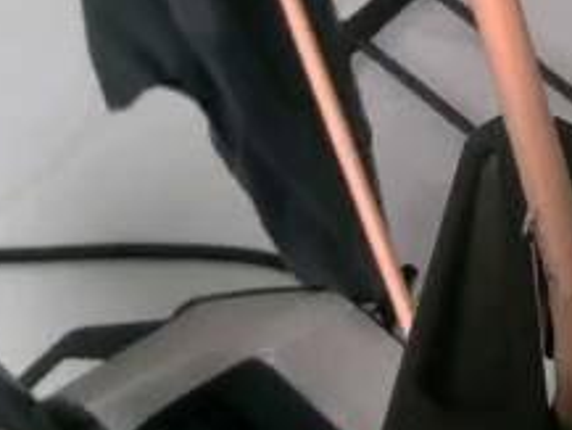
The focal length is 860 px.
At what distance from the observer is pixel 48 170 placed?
1273mm

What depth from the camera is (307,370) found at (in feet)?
2.862

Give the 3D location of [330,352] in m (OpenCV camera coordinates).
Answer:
(0.047, 0.138, 0.878)

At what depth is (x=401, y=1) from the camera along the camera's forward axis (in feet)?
4.192

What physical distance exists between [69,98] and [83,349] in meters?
0.493

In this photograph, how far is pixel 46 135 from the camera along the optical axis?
4.247ft

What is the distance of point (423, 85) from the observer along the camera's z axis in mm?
1230

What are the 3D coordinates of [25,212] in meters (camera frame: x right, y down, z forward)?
(-0.348, -0.006, 1.257)

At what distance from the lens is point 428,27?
1269 millimetres

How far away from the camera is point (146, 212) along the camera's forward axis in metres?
1.227

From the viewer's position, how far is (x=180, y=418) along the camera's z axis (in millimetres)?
892

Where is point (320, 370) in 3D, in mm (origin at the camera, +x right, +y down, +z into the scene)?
(36, 155, 870)

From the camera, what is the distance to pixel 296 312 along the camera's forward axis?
0.889 m
